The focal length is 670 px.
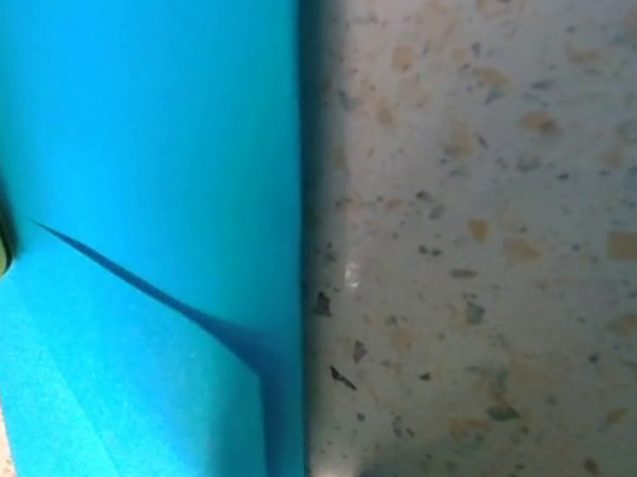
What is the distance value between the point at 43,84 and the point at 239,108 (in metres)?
0.04

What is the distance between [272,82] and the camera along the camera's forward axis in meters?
0.08

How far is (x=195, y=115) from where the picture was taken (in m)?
0.09

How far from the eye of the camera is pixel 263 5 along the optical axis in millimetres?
74

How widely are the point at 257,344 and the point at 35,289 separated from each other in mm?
57

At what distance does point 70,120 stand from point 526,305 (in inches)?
2.83

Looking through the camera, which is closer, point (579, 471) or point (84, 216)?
point (579, 471)

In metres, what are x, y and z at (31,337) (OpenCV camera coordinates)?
(-0.059, 0.020, 0.132)

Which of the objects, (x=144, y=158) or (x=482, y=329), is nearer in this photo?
(x=482, y=329)

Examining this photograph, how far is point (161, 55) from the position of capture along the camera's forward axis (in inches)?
3.37

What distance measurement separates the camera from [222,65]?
80 millimetres

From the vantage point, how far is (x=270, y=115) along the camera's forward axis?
0.257ft

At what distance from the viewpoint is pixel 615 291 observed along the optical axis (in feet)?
0.21

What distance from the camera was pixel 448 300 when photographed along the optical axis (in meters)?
0.07

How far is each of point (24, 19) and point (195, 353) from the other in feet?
0.19

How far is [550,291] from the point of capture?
0.218 ft

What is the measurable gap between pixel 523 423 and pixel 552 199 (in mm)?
25

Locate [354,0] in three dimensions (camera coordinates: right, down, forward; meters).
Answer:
(0.003, -0.024, 0.069)

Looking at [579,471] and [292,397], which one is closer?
[579,471]

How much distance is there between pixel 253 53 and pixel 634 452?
0.06m

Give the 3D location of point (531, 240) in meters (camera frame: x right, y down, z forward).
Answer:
(0.020, 0.000, 0.066)
